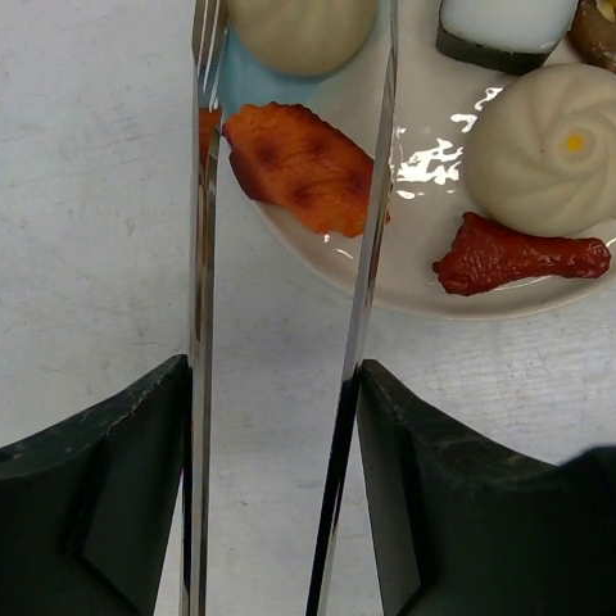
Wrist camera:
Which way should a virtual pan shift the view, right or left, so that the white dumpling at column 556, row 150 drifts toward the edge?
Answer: Left.
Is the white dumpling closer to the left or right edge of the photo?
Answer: Right.
